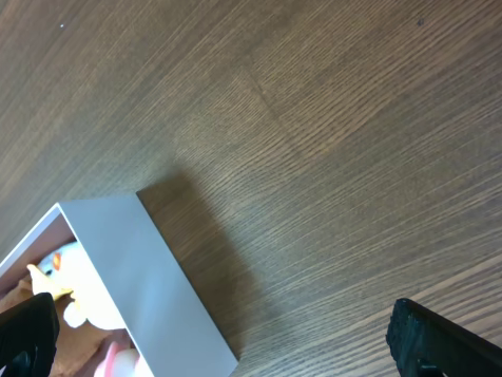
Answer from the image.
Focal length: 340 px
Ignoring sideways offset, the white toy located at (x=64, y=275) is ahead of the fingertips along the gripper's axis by 17.3 cm.
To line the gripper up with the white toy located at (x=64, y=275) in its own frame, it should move 14.9 cm left and 13.0 cm down.
